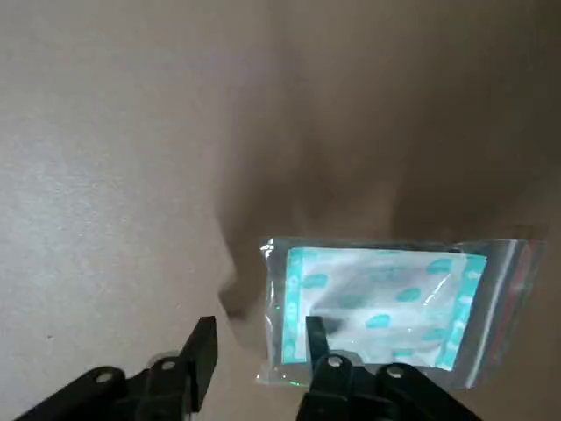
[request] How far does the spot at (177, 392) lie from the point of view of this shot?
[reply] about 9.0 cm
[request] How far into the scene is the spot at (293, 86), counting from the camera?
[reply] about 12.0 cm
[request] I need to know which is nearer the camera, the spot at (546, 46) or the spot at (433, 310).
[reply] the spot at (546, 46)
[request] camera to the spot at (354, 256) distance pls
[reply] about 15.1 cm
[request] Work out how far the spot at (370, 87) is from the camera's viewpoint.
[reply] about 12.1 cm
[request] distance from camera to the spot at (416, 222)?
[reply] about 14.5 cm
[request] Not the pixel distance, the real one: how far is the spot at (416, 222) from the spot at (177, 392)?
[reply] about 11.1 cm
